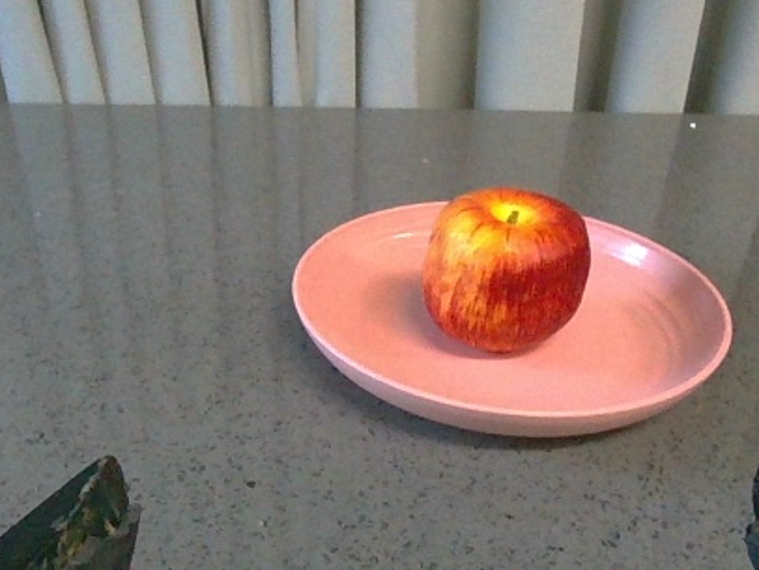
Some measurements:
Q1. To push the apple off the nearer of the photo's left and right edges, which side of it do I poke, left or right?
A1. Left.

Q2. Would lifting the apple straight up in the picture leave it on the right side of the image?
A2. Yes.

